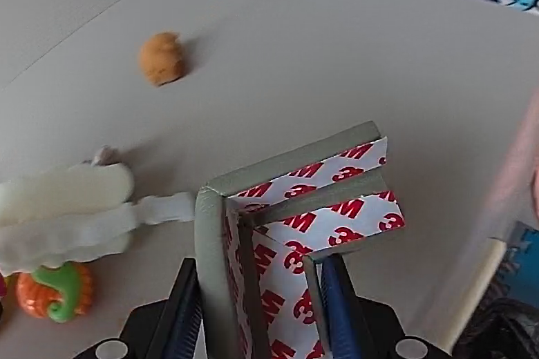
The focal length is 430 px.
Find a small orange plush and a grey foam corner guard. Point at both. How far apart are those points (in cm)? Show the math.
Small orange plush: at (162, 59), depth ≈ 32.3 cm
Grey foam corner guard: at (296, 246), depth ≈ 12.4 cm
Gap across the image ≈ 14.0 cm
Depth gap = 32.3 - 12.4 = 19.9 cm
Straight-line distance = sqrt(gap across the image^2 + depth gap^2) = sqrt(14.0^2 + 19.9^2) = 24.3 cm
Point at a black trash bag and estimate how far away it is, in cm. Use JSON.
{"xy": [538, 356], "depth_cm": 56.8}
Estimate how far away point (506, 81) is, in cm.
24.5
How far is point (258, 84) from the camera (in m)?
0.304
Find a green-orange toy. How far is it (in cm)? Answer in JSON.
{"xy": [58, 290], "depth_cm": 20.0}
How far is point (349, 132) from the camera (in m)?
0.122
